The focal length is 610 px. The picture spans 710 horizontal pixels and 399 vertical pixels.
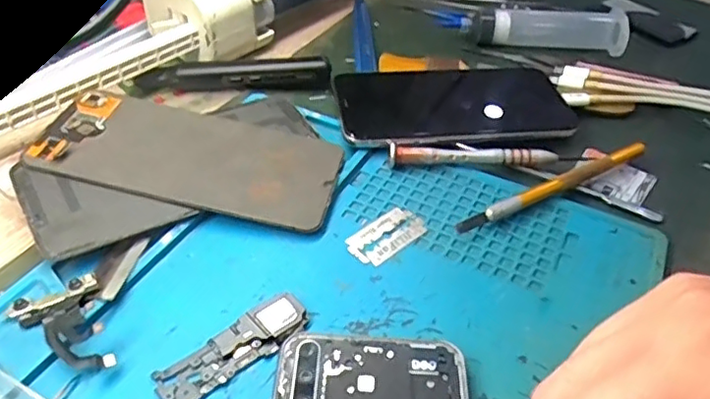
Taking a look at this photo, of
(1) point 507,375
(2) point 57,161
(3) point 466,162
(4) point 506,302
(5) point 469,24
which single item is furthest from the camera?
(5) point 469,24

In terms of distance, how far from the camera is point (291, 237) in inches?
11.37

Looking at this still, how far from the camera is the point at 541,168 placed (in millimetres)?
336

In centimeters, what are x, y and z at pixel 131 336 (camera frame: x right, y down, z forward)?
(-8.9, 5.5, 24.3)

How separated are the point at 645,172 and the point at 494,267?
124 mm

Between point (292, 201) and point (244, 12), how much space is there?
164mm

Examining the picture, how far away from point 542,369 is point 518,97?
0.200 meters

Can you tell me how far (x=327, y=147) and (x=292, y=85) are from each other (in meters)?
0.074

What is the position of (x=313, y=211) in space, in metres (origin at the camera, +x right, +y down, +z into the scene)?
(-0.020, 0.006, 0.295)

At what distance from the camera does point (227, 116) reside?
0.339m

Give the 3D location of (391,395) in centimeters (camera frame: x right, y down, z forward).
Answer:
(1.4, 7.2, 22.4)

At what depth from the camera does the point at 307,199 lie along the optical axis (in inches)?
11.83

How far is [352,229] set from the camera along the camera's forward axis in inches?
11.72

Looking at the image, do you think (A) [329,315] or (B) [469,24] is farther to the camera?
(B) [469,24]

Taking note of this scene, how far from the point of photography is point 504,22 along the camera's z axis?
0.438m

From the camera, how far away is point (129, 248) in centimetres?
27.6

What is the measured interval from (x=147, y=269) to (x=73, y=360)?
5.0 centimetres

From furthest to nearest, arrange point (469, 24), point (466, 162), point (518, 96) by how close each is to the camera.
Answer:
point (469, 24) > point (518, 96) > point (466, 162)

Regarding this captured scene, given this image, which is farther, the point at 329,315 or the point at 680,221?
the point at 680,221

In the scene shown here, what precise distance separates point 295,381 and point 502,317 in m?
0.094

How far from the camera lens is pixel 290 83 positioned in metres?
0.386

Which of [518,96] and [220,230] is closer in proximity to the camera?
[220,230]

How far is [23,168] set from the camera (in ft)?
0.965
